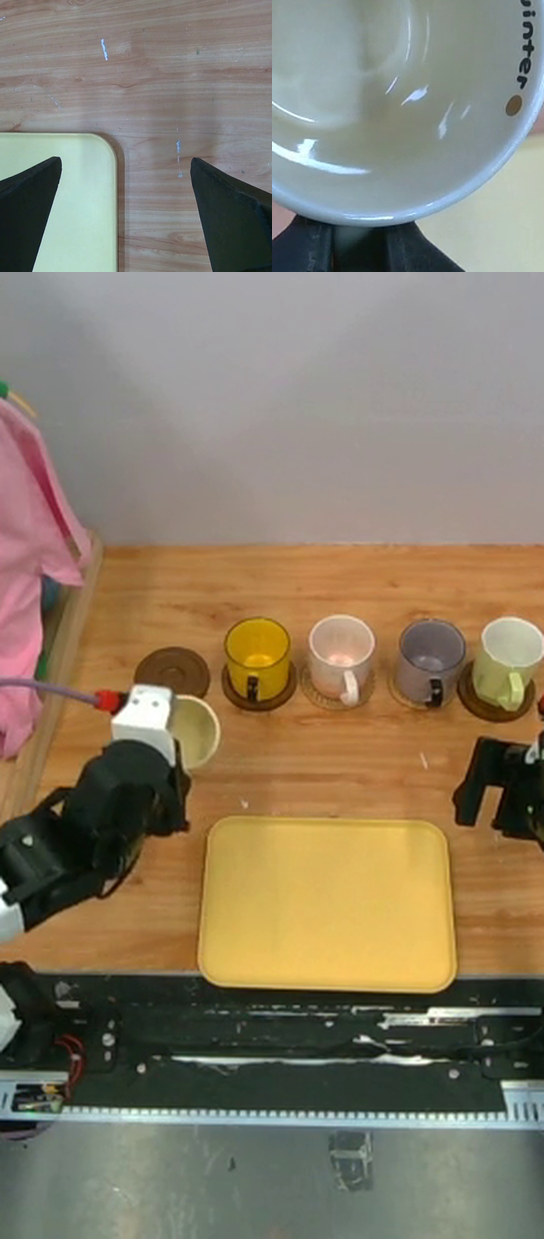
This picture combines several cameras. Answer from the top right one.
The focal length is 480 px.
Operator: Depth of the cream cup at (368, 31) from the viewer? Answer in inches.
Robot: Around 5.6in
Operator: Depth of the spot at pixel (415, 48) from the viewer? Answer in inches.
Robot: Around 5.8in
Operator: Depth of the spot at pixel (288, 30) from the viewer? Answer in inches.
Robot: Around 5.3in
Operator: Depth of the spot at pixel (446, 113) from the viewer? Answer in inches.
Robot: Around 5.3in
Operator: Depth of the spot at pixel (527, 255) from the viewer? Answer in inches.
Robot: Around 12.6in
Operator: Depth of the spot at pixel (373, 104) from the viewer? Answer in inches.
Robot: Around 5.8in
